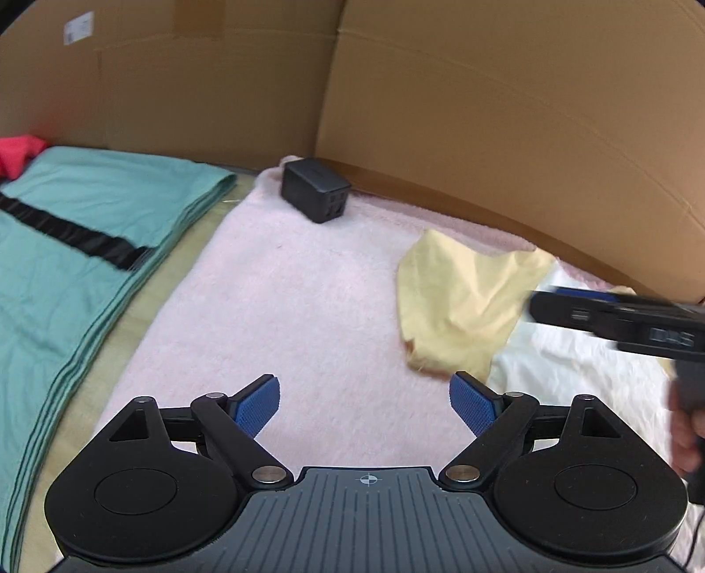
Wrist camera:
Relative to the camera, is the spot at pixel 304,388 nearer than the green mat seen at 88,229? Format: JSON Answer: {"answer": true}
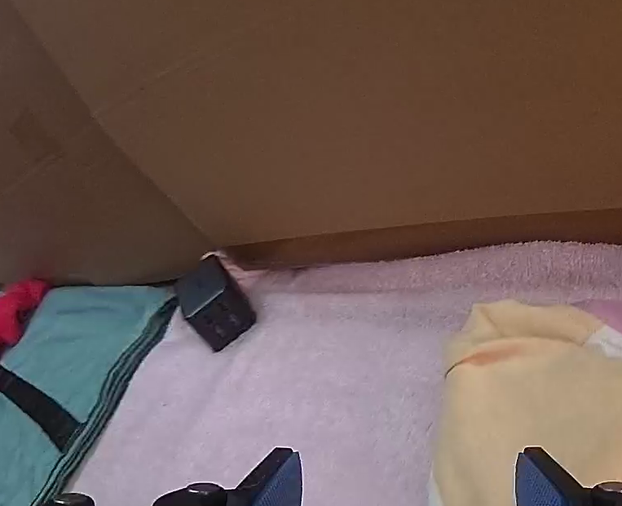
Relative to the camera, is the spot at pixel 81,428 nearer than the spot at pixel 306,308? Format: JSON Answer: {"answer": false}
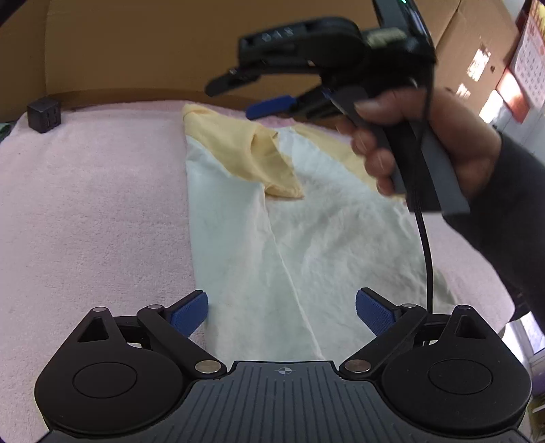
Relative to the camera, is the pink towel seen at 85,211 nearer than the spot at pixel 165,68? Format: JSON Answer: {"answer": true}
